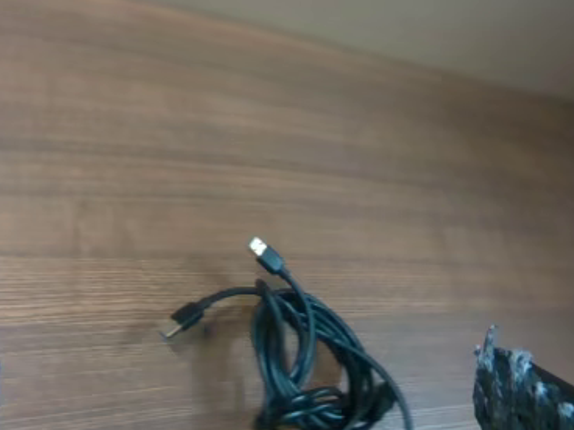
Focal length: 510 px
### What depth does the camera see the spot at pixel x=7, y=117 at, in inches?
It's about 15.4 in away.

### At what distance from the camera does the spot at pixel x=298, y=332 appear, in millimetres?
Its depth is about 390 mm.

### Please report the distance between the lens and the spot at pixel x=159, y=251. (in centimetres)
Around 39.2 cm.

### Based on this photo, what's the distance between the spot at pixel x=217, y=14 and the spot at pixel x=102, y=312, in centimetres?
Best guess: 40.6 cm.

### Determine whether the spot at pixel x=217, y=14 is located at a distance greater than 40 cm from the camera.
Yes

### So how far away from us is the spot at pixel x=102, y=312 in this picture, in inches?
About 13.6 in.

